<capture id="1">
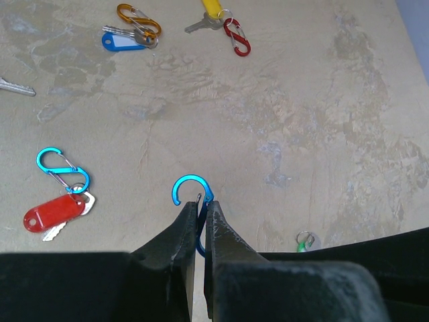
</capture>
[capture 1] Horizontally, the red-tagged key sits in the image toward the left.
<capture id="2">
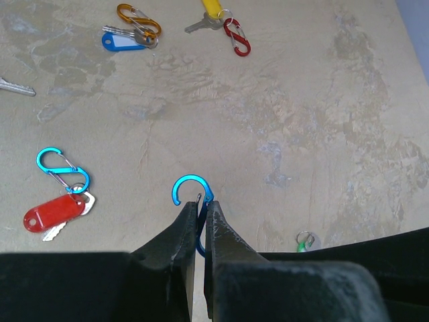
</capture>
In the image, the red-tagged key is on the left.
